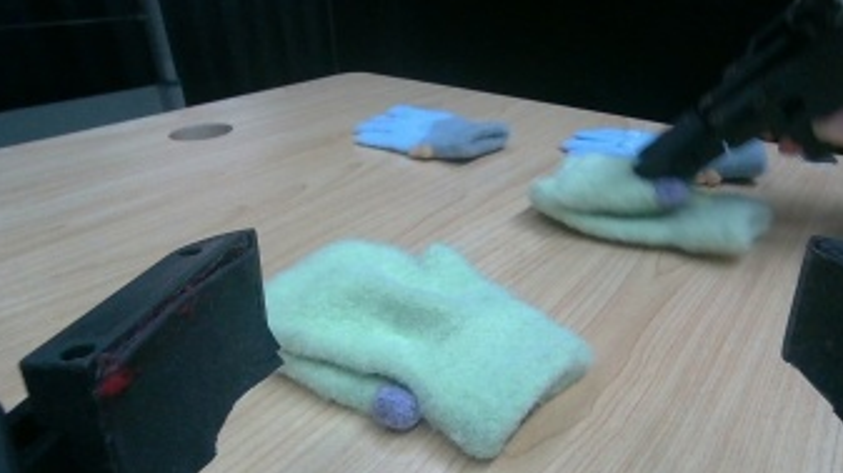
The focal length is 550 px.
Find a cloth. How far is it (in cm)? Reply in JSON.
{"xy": [594, 196], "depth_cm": 27.8}
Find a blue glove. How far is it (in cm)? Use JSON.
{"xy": [418, 131], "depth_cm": 41.6}
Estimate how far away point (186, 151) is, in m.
0.409
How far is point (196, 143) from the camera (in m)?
0.425
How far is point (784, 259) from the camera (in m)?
0.267
